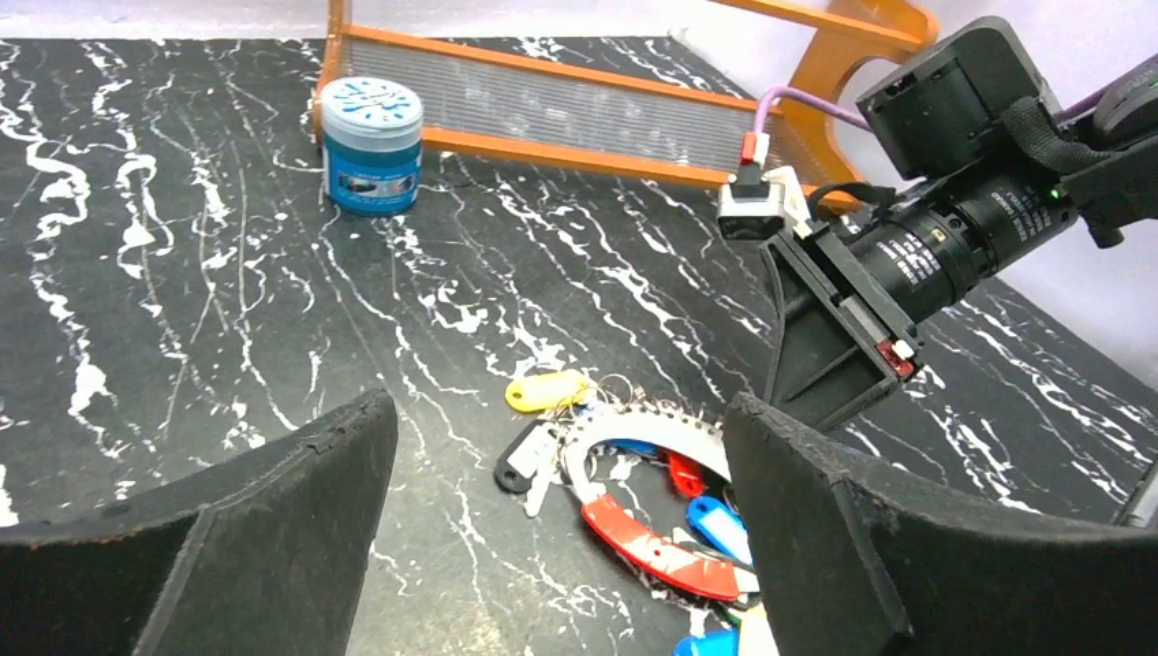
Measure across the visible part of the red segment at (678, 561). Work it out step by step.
Actual span ≈ 8.4 cm
Edge pixels: (582, 508), (738, 595)
Span in pixels = √((738 - 582)² + (595 - 508)²) = 179 px
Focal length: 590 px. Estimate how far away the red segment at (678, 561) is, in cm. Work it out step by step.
Depth = focal length · actual span / span in pixels = 590 · 8.4 / 179 = 27.7 cm
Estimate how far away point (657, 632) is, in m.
0.267
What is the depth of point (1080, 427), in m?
0.454
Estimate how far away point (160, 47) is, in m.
0.485
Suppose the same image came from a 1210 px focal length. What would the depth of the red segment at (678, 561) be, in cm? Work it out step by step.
Depth = focal length · actual span / span in pixels = 1210 · 8.4 / 179 = 56.8 cm
